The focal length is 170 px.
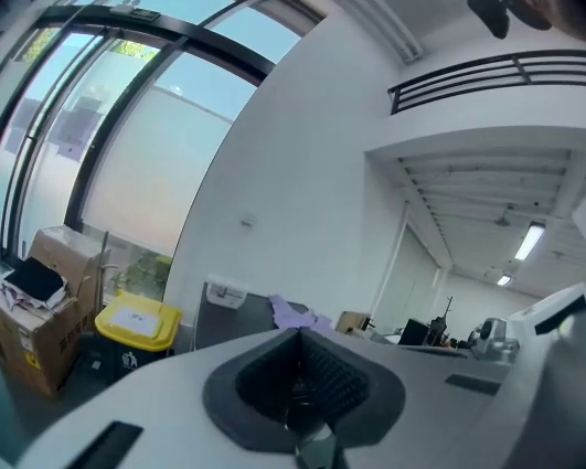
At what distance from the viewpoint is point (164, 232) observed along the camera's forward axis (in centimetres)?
107.2

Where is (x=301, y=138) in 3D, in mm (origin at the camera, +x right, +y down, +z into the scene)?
(68, -760, 1224)

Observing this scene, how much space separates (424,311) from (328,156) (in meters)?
5.226

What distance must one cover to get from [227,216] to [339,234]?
3.266 feet

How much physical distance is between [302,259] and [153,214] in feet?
4.006

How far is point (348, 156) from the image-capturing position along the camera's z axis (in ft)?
4.838

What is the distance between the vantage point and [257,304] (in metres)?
0.726

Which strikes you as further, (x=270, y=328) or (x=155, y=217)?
(x=155, y=217)

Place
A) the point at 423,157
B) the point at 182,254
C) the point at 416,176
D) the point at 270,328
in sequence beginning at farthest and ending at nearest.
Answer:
the point at 416,176 > the point at 423,157 > the point at 182,254 > the point at 270,328

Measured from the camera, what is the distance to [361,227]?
1.682 meters

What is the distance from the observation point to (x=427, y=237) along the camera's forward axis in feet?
9.208

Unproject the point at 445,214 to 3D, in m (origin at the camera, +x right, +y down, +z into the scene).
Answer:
(2.536, -0.377, 2.203)

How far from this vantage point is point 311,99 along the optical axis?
3.981 feet

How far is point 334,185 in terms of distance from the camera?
1439 millimetres

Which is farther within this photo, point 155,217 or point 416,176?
point 416,176

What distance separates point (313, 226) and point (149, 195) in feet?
4.308

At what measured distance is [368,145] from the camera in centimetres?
159.4

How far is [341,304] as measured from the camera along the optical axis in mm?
1662

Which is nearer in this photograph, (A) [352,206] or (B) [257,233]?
(B) [257,233]

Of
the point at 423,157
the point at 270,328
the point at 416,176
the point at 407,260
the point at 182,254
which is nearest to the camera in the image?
the point at 270,328

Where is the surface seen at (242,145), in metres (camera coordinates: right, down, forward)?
(-0.337, -0.602, 1.025)

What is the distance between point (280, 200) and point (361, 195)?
2.966 feet

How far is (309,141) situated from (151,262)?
5.181 feet
